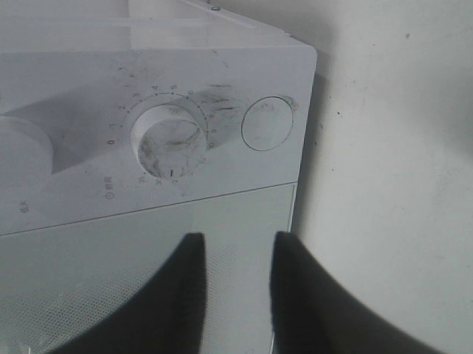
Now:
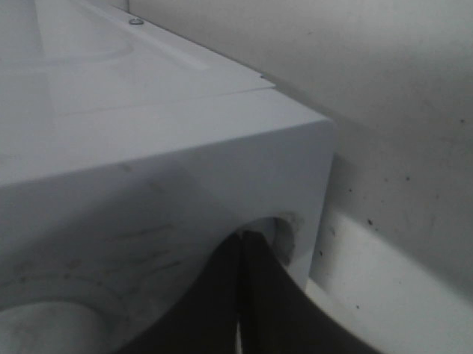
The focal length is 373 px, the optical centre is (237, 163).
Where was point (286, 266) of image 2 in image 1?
[288, 133]
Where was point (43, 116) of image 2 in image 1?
[178, 36]
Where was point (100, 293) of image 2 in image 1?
[198, 112]
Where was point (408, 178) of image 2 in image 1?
[354, 81]
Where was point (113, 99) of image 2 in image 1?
[206, 34]
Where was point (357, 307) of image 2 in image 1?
[332, 170]
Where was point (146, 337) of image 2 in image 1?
on the gripper
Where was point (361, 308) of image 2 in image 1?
[334, 169]
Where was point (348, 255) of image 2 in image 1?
[328, 138]
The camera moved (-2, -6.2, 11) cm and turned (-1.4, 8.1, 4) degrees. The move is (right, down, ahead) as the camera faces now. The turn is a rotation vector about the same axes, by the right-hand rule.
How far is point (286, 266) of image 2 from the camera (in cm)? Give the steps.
Match in image 1: (288, 133)
Lens distortion: small
Without the rotation = (288, 133) rotated by (1.4, -8.1, -4) degrees = (233, 122)
Disparity in y = 122 - 266 = -144 px
Pixels from centre = 122 - 163 = -41 px
Depth = (focal length * move down - pixels from centre * move ahead) / disparity = (373 * (-6.2) - (-41) * 11) / (-144) = (-2312.6 - (-451)) / (-144) = -1861.6 / (-144) = 12.9 cm
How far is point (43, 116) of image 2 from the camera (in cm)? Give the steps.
Match in image 1: (178, 36)
Lens distortion: small
Without the rotation = (178, 36) rotated by (1.4, -8.1, -4) degrees = (112, 28)
Disparity in y = 28 - 116 = -88 px
Pixels from centre = 28 - 163 = -135 px
Depth = (focal length * move down - pixels from centre * move ahead) / disparity = (373 * (-6.2) - (-135) * 11) / (-88) = (-2312.6 - (-1485)) / (-88) = -827.6 / (-88) = 9.4 cm
